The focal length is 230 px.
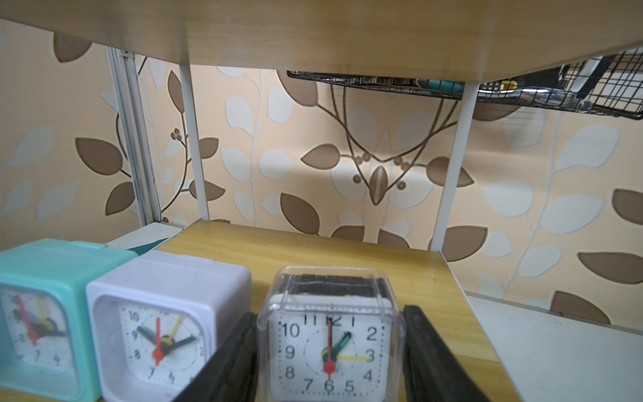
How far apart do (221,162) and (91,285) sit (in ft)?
1.575

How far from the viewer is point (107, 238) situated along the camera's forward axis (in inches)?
21.13

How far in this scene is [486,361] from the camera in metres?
0.139

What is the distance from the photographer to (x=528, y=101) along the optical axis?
23.3 centimetres

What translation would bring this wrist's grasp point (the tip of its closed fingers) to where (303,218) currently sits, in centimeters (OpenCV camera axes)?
(-5.4, -0.4, 42.1)

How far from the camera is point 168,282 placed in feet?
0.321

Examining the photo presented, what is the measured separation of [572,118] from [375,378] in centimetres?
47.6

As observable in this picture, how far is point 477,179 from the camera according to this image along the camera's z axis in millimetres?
400

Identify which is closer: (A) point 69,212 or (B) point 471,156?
(B) point 471,156

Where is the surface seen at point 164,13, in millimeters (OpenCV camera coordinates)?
(-74, -77, 102)

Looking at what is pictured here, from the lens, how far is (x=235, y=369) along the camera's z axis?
0.063m

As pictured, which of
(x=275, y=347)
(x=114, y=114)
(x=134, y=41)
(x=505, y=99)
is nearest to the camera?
(x=275, y=347)

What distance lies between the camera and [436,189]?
42.1 cm

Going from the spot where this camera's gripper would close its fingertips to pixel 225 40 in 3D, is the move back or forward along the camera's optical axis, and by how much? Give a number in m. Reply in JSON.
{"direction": "forward", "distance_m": 0.042}

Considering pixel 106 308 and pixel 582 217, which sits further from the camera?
pixel 582 217

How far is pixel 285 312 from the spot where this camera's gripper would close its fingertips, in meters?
0.030

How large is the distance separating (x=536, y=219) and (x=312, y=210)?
41.4 cm

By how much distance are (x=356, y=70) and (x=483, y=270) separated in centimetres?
44.8

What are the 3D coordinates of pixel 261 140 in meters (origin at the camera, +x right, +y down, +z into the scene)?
(-0.143, -0.115, 0.490)

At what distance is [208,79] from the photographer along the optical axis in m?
0.488

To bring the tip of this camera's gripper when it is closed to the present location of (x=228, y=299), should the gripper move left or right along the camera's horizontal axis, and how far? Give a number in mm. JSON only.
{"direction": "left", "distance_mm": 43}

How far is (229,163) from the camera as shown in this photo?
20.86 inches

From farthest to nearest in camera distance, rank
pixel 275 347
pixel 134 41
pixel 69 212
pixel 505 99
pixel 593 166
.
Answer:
pixel 69 212
pixel 593 166
pixel 505 99
pixel 134 41
pixel 275 347

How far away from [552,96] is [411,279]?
218 millimetres

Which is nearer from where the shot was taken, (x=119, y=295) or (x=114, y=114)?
(x=119, y=295)

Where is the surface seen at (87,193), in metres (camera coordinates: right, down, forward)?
(-0.528, -0.006, 0.494)

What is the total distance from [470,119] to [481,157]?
0.736 ft
